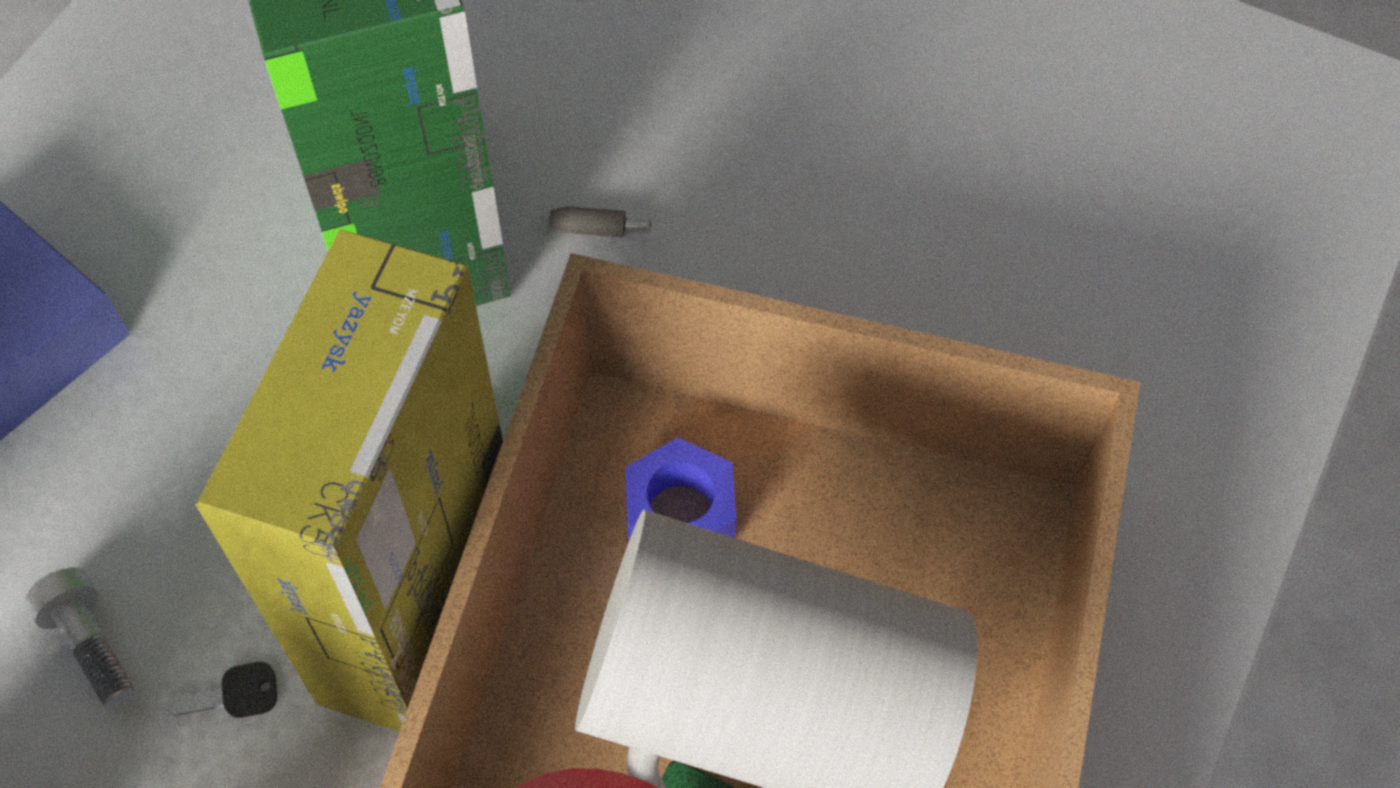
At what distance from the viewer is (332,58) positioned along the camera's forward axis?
51.3cm

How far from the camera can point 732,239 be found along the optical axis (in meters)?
0.676

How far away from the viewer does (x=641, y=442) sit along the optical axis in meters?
0.628

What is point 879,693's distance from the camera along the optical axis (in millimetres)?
463

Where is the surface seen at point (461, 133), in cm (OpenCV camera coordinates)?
(-8.1, -8.8, 56.4)

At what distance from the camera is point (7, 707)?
1.898 ft

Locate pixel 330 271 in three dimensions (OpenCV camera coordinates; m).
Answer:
(-0.104, -0.034, 0.468)

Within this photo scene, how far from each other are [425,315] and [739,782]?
20.6cm

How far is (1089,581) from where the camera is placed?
0.527 metres

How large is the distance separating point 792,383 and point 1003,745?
0.486 feet

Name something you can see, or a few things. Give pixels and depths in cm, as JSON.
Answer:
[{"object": "key", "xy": [233, 693], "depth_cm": 57.9}, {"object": "box", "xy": [388, 125], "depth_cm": 54.8}]

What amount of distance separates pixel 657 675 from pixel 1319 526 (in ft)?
3.706

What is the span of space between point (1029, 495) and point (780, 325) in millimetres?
121

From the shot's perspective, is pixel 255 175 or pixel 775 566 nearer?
pixel 775 566

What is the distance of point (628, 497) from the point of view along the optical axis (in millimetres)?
594

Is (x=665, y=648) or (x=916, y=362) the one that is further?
(x=916, y=362)

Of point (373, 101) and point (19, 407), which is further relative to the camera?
point (19, 407)

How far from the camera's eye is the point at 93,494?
61.8cm
